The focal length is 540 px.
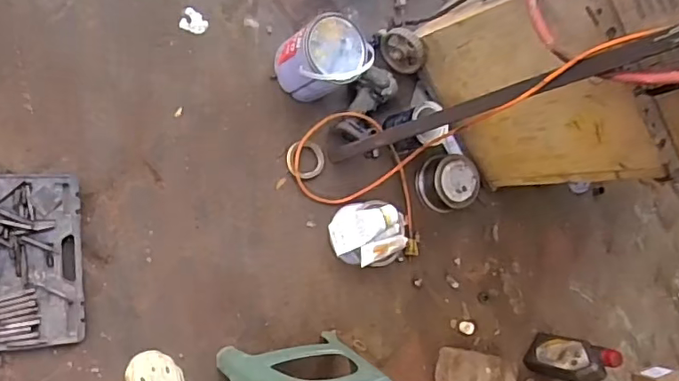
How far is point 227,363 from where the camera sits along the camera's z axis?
1.158 m

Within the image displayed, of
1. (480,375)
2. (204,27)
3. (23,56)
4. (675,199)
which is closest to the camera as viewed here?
(23,56)

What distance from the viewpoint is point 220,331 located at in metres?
1.189

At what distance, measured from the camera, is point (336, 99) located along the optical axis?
1.383m

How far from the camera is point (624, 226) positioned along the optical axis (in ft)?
6.223

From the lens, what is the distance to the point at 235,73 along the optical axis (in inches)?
49.54

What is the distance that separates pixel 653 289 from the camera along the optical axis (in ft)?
6.452

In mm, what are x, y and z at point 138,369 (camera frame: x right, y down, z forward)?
(-412, 367, 1035)

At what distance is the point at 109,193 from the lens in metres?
1.093

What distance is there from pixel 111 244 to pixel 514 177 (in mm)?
1041

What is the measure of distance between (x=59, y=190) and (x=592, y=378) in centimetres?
140.8

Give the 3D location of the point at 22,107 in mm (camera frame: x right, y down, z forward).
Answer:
(-638, -169, 1015)

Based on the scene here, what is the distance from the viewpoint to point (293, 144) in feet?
4.297

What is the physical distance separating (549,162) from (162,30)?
0.962 metres

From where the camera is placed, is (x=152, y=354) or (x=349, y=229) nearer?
(x=152, y=354)

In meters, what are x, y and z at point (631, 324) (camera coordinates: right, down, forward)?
(0.925, 0.441, 1.905)

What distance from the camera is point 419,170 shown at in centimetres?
147.3

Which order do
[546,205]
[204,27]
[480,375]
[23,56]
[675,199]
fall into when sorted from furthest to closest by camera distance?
[675,199]
[546,205]
[480,375]
[204,27]
[23,56]

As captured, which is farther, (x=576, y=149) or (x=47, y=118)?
(x=576, y=149)

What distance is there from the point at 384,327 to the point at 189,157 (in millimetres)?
666

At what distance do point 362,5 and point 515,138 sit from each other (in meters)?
0.506

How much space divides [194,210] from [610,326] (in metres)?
1.402
